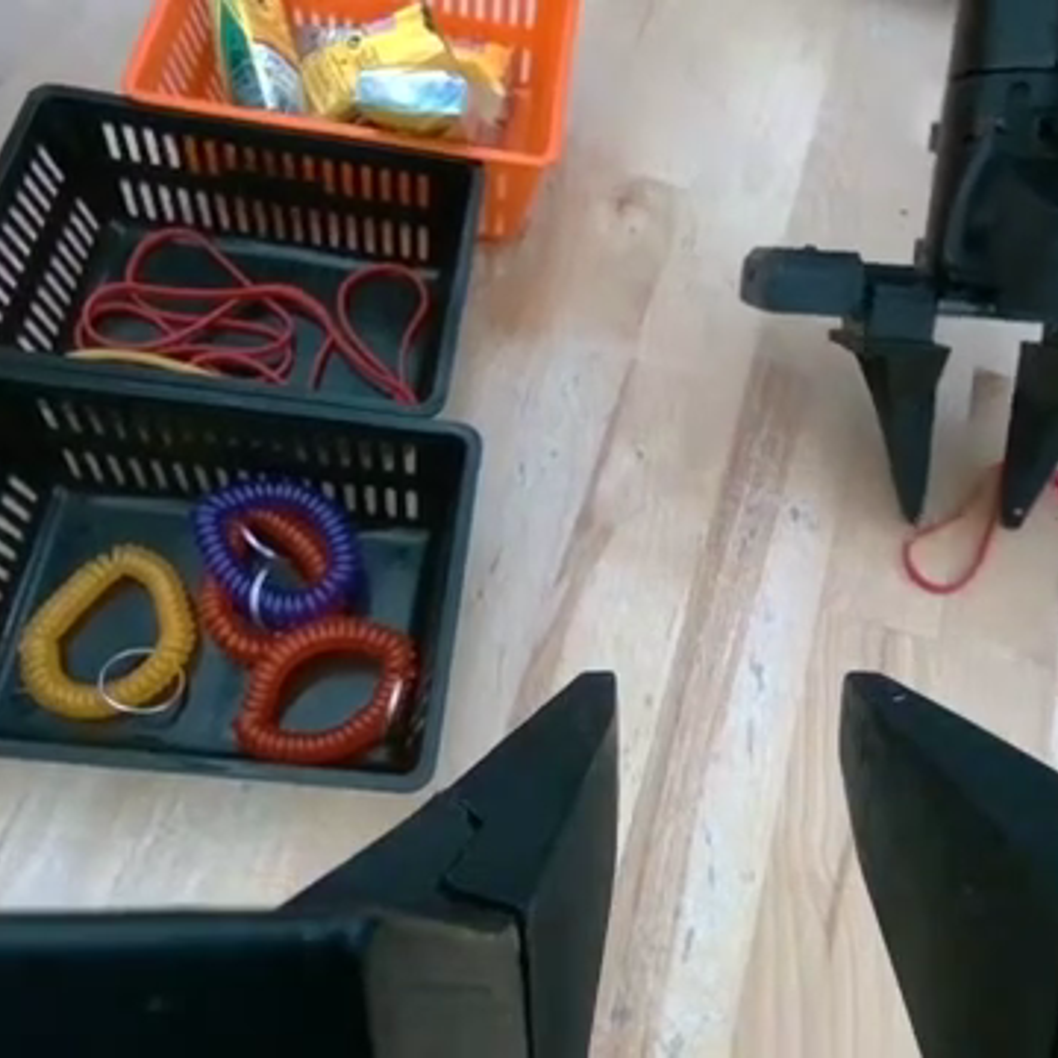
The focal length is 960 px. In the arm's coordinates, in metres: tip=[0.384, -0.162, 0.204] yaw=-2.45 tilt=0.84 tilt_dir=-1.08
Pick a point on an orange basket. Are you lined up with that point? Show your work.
Orange basket: at (171, 77)
Where the gripper would land if lowered vertically: (525, 900)
Gap right in the picture ≈ -0.151 m
Gap up in the picture ≈ 0.274 m
Picture right, in the arm's axes = (cos(yaw), sin(yaw)) = (cos(-2.45), sin(-2.45)) = (-0.770, -0.638)
Picture up, in the arm's axes = (-sin(yaw), cos(yaw)) = (0.638, -0.770)
Move = gap right × picture right + gap up × picture up = -0.151 × (-0.770, -0.638) + 0.274 × (0.638, -0.770) = (0.291, -0.115) m
Goal = tip + move = (0.384, -0.162) + (0.291, -0.115) = (0.675, -0.277) m
Distance to move = √(0.291² + (-0.115)²) = 0.313 m
Lined up (within 0.02 m)? 0.313 ≥ 0.02, so no
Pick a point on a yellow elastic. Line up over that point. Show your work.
Yellow elastic: at (74, 700)
Where the gripper would land if lowered vertically: (525, 900)
Gap right in the picture ≈ -0.139 m
Gap up in the picture ≈ 0.052 m
Picture right, in the arm's axes = (cos(yaw), sin(yaw)) = (cos(-2.45), sin(-2.45)) = (-0.770, -0.638)
Picture up, in the arm's axes = (-sin(yaw), cos(yaw)) = (0.638, -0.770)
Move = gap right × picture right + gap up × picture up = -0.139 × (-0.770, -0.638) + 0.052 × (0.638, -0.770) = (0.140, 0.049) m
Goal = tip + move = (0.384, -0.162) + (0.140, 0.049) = (0.524, -0.113) m
Distance to move = √(0.140² + 0.049²) = 0.148 m
Lined up already (within 0.02 m)? 0.148 ≥ 0.02, so no
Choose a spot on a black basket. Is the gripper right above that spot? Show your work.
Black basket: at (66, 459)
Where the gripper would land if lowered vertically: (525, 900)
Gap right in the picture ≈ -0.158 m
Gap up in the picture ≈ 0.129 m
Picture right, in the arm's axes = (cos(yaw), sin(yaw)) = (cos(-2.45), sin(-2.45)) = (-0.770, -0.638)
Picture up, in the arm's axes = (-sin(yaw), cos(yaw)) = (0.638, -0.770)
Move = gap right × picture right + gap up × picture up = -0.158 × (-0.770, -0.638) + 0.129 × (0.638, -0.770) = (0.204, 0.001) m
Goal = tip + move = (0.384, -0.162) + (0.204, 0.001) = (0.588, -0.161) m
Distance to move = √(0.204² + 0.001²) = 0.204 m
Lined up (within 0.02 m)? 0.204 ≥ 0.02, so no
